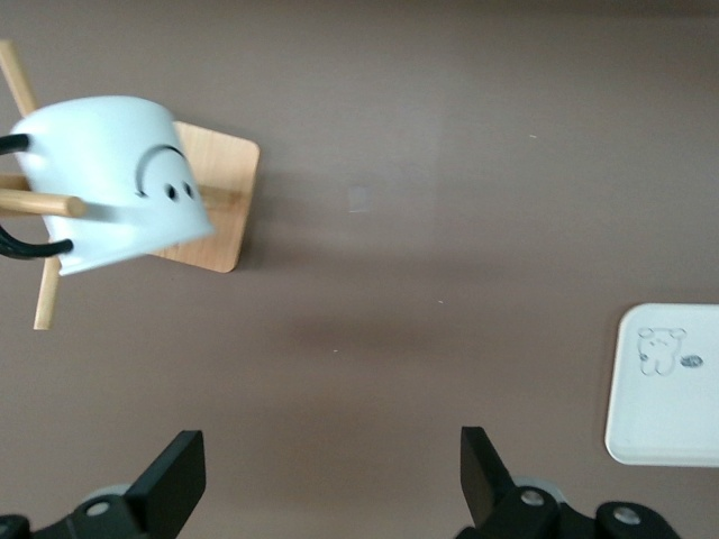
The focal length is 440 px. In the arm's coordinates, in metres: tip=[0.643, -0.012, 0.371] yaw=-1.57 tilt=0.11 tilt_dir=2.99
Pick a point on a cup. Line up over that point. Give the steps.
Cup: at (108, 151)
Where the gripper would land: (359, 265)
Offset right in the image ≈ -0.130 m
Offset up in the image ≈ 0.115 m
Image right, in the arm's axes = (cos(yaw), sin(yaw)) = (cos(-1.57), sin(-1.57)) = (0.001, -1.000)
Image up, in the arm's axes = (-sin(yaw), cos(yaw)) = (1.000, 0.001)
Move = offset right × image right + offset up × image up = -0.130 × (0.001, -1.000) + 0.115 × (1.000, 0.001) = (0.115, 0.130) m
Target = tip + move = (0.643, -0.012) + (0.115, 0.130) = (0.758, 0.118) m
Distance to move = √(0.115² + 0.130²) = 0.174 m
Lined up before moving (within 0.02 m)? 0.174 ≥ 0.02, so no
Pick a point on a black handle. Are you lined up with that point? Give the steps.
Black handle: at (14, 247)
Where the gripper would land: (359, 265)
Offset right in the image ≈ -0.167 m
Offset up in the image ≈ 0.066 m
Image right, in the arm's axes = (cos(yaw), sin(yaw)) = (cos(-1.57), sin(-1.57)) = (0.001, -1.000)
Image up, in the arm's axes = (-sin(yaw), cos(yaw)) = (1.000, 0.001)
Move = offset right × image right + offset up × image up = -0.167 × (0.001, -1.000) + 0.066 × (1.000, 0.001) = (0.066, 0.167) m
Target = tip + move = (0.643, -0.012) + (0.066, 0.167) = (0.709, 0.155) m
Distance to move = √(0.066² + 0.167²) = 0.180 m
Lined up (within 0.02 m)? 0.180 ≥ 0.02, so no
